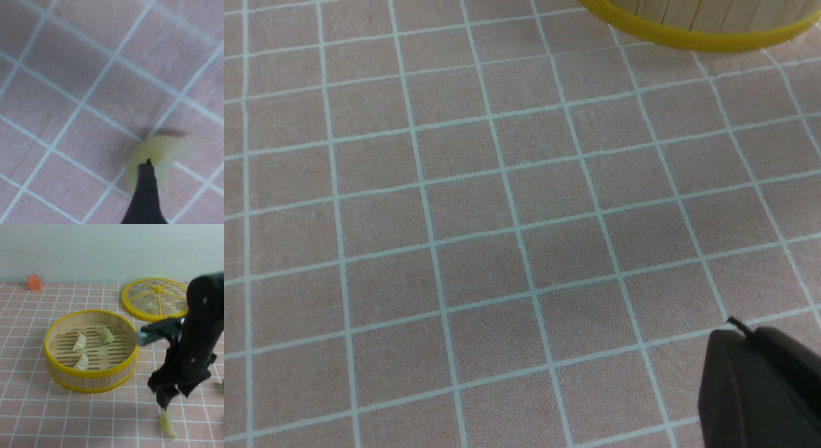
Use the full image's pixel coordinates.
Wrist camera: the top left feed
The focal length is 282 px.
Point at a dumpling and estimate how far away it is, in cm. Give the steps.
Location: (158, 151)
Opposite edges: (137, 144), (167, 172)
Apparent size = √((167 - 137)² + (172 - 144)²) = 41 px
Real size ≈ 2.8 cm
Depth = focal length × real size / apparent size = 282 × 2.8 / 41 = 19.3 cm
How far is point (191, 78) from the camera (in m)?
0.17
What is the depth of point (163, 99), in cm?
17.9
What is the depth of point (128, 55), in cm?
17.5
